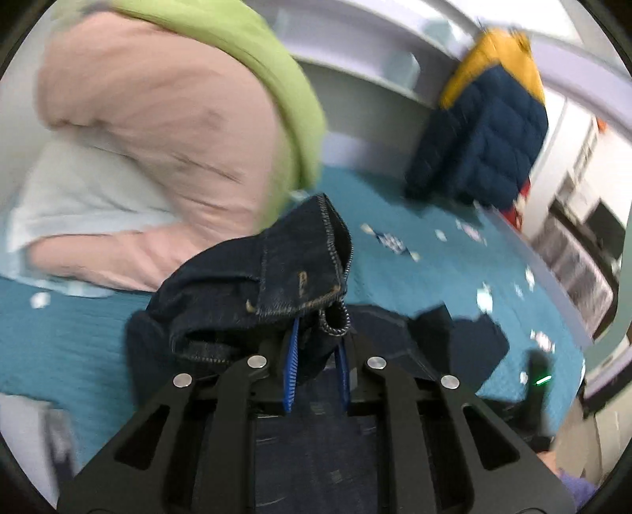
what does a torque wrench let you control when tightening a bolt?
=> How much torque is applied
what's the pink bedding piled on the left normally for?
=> It's used to keep someone warm in bed.
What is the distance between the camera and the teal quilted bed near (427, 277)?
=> 55 centimetres
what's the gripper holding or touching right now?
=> It's at a dark denim garment with a metal zip, which is bunched up between its jaws.
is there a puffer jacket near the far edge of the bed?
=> Yes, there is.
